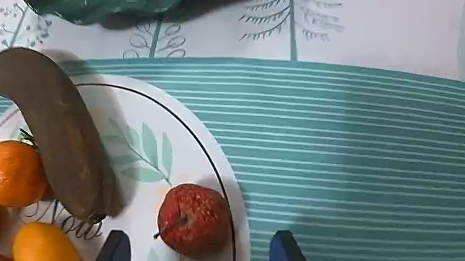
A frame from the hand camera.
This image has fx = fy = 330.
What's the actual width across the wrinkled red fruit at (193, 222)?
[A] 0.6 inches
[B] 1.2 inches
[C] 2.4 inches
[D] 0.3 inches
B

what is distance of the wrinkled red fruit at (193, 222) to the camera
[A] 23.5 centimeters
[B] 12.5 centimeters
B

